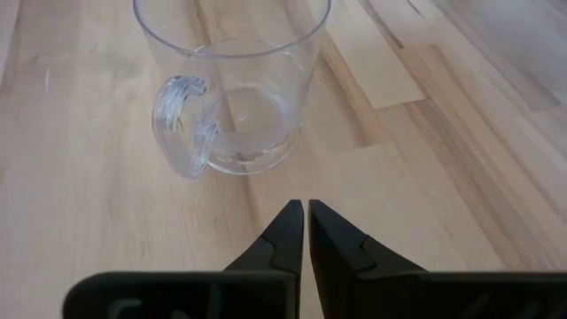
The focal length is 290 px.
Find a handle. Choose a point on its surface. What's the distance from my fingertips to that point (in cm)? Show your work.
Where the fingertips would meet: at (309, 210), depth: about 10.9 cm
Handle: at (183, 123), depth: about 17.7 cm
Ahead = object depth - fingertip depth = 17.7 - 10.9 = 6.8 cm
Right of the fingertips: about -7.0 cm
Down from the fingertips: about -4.2 cm
Total distance = sqrt(ahead^2 + right^2 + down^2) = sqrt(6.8^2 + (-7.0)^2 + (-4.2)^2) = 10.6 cm
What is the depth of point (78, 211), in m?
0.146
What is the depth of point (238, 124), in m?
0.180
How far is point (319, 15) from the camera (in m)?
0.243
